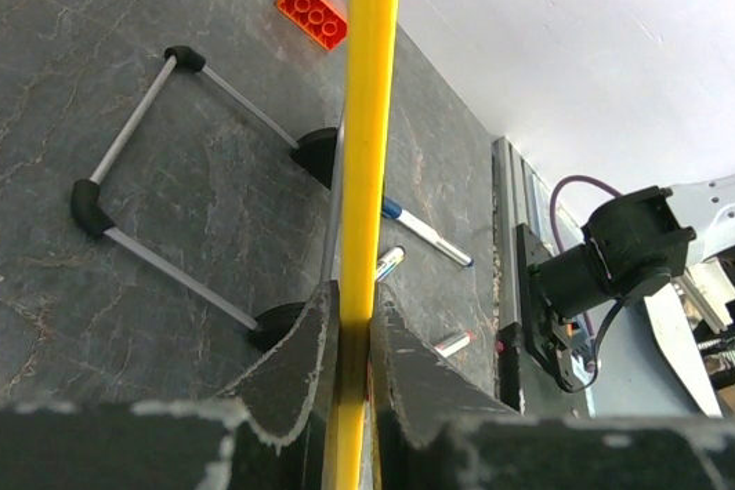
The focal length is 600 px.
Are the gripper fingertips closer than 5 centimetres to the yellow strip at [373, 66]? No
